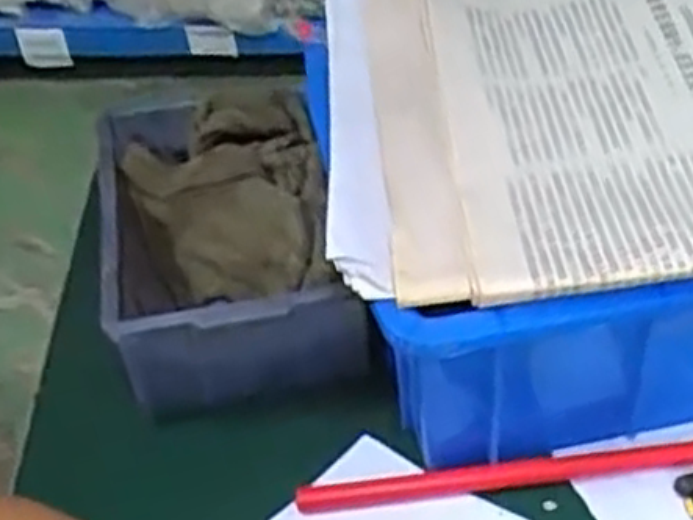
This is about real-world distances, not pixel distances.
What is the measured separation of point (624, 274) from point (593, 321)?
2.5cm

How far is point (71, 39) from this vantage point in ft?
8.081

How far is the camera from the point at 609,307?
32.2cm

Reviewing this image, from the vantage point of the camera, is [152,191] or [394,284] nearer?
[394,284]

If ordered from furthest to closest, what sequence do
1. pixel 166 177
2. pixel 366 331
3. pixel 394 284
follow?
pixel 166 177
pixel 366 331
pixel 394 284

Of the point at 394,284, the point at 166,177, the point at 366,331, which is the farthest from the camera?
the point at 166,177

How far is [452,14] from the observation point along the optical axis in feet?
1.439

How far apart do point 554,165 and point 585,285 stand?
0.219 feet

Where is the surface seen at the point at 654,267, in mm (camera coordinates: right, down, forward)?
(96, 2, 309)

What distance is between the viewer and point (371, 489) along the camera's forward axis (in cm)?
37.2

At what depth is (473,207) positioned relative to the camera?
349 millimetres

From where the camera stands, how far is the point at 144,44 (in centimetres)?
234.1

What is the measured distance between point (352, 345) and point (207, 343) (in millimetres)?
58

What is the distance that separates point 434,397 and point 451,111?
108 millimetres

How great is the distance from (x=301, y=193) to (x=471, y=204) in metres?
0.092

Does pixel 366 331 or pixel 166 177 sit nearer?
pixel 366 331

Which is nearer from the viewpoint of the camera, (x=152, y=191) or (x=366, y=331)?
(x=366, y=331)

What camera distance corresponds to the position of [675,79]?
0.391m

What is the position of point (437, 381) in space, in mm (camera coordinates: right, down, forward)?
(32, 43, 362)

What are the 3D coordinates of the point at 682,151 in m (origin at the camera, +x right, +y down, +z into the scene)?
(0.120, -0.040, 0.357)

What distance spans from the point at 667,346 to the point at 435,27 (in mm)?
170

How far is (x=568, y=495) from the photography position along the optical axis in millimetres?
368

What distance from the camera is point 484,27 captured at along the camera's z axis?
0.427 m
